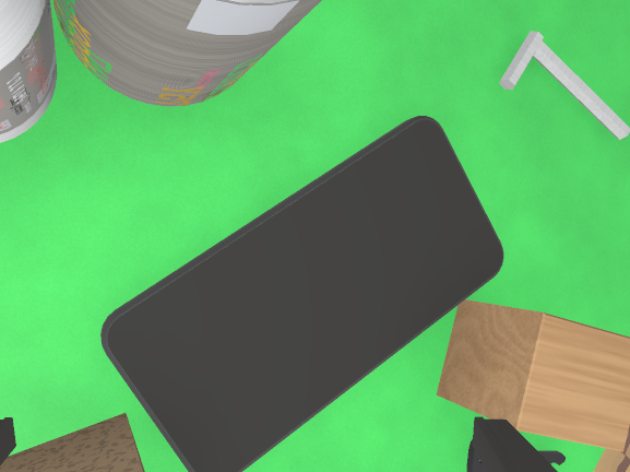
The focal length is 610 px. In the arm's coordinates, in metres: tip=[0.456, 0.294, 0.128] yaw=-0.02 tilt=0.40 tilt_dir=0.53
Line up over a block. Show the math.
Block: pixel (539, 374)
Spot straight below the gripper: (171, 347)
Gap right in the picture ≈ 0.123 m
Gap up in the picture ≈ -0.010 m
Picture right, in the arm's axes = (cos(yaw), sin(yaw)) = (cos(-0.02), sin(-0.02)) = (1.000, -0.020)
Picture up, in the arm's axes = (-sin(yaw), cos(yaw)) = (0.020, 1.000)
Move = gap right × picture right + gap up × picture up = 0.123 × (1.000, -0.020) + (-0.010) × (0.020, 1.000) = (0.123, -0.012) m
New position = tip + move = (0.456, 0.294) + (0.123, -0.012) = (0.579, 0.282) m
Distance to move = √(0.123² + (-0.012)²) = 0.124 m
Already lined up (within 0.02 m)? 0.124 ≥ 0.02, so no
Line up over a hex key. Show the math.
Hex key: pixel (565, 79)
Spot straight below the gripper: (171, 347)
Gap right in the picture ≈ 0.176 m
Gap up in the picture ≈ 0.109 m
Picture right, in the arm's axes = (cos(yaw), sin(yaw)) = (cos(-0.02), sin(-0.02)) = (1.000, -0.020)
Picture up, in the arm's axes = (-sin(yaw), cos(yaw)) = (0.020, 1.000)
Move = gap right × picture right + gap up × picture up = 0.176 × (1.000, -0.020) + 0.109 × (0.020, 1.000) = (0.178, 0.105) m
New position = tip + move = (0.456, 0.294) + (0.178, 0.105) = (0.634, 0.399) m
Distance to move = √(0.178² + 0.105²) = 0.207 m
Already lined up (within 0.02 m)? 0.207 ≥ 0.02, so no
